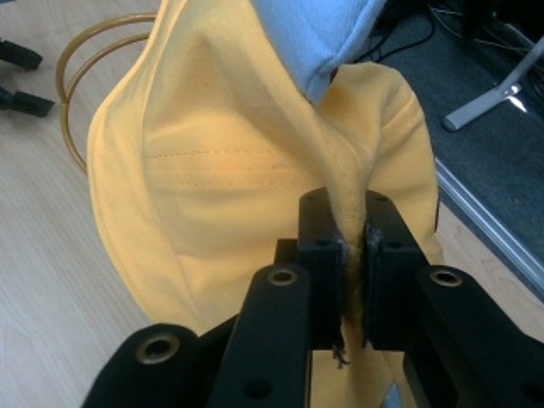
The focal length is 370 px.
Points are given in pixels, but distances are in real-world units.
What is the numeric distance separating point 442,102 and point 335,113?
1.55 m

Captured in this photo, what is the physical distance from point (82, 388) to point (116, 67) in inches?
15.75

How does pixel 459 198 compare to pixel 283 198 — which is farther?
pixel 459 198

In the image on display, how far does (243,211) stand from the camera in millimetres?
142

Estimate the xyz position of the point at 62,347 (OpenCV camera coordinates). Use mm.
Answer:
(-191, 131, 355)

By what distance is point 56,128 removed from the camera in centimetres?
46.3

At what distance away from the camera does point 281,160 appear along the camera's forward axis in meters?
0.13

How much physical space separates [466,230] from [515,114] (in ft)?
4.41

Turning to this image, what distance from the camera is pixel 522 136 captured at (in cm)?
142.0

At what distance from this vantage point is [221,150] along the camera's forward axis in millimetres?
140

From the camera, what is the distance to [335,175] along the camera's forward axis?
0.299 ft

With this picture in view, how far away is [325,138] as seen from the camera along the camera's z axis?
9.1 centimetres

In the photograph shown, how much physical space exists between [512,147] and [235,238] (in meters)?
1.59

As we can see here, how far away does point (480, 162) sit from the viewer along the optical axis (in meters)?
1.32

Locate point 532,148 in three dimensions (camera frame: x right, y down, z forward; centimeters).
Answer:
(105.5, -22.4, 139.7)

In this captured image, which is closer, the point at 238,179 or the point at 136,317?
the point at 238,179

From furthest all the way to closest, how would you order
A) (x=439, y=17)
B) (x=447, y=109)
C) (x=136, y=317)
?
1. (x=439, y=17)
2. (x=447, y=109)
3. (x=136, y=317)

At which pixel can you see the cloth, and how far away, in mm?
[269, 170], 133 mm
